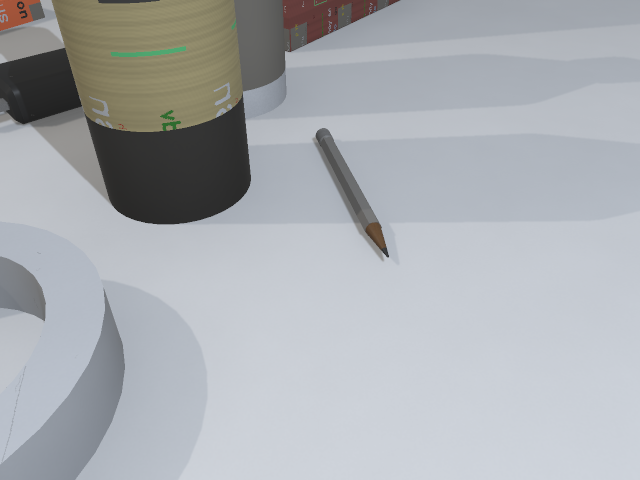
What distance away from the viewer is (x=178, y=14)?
0.576 feet

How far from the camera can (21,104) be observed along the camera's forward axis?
0.28 metres

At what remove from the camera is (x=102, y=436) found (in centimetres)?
14.7

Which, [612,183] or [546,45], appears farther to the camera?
[546,45]

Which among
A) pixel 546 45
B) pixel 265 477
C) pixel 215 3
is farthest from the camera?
pixel 546 45

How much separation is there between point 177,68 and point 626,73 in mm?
273

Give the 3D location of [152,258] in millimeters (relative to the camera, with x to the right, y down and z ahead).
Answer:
(-60, 7, 204)

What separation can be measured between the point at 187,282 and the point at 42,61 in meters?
0.18

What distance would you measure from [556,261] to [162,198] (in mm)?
145

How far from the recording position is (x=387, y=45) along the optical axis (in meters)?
0.37

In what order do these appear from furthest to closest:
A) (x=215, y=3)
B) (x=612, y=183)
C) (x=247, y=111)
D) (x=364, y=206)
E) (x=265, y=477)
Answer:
(x=247, y=111) → (x=612, y=183) → (x=364, y=206) → (x=215, y=3) → (x=265, y=477)

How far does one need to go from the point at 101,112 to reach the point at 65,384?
10.1 centimetres

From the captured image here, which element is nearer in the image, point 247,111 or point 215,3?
point 215,3

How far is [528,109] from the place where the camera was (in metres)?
0.30

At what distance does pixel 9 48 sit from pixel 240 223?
0.849ft

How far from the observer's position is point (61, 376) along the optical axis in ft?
0.44

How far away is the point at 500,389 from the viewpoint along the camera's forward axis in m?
0.16

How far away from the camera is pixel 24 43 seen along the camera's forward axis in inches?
14.93

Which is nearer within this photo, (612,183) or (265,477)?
(265,477)

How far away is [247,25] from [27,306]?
0.517 feet

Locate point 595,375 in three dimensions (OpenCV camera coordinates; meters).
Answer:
(0.079, 0.039, 0.163)

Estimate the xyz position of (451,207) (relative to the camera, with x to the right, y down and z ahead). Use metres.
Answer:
(0.053, -0.013, 0.228)

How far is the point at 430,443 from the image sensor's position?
0.479 ft
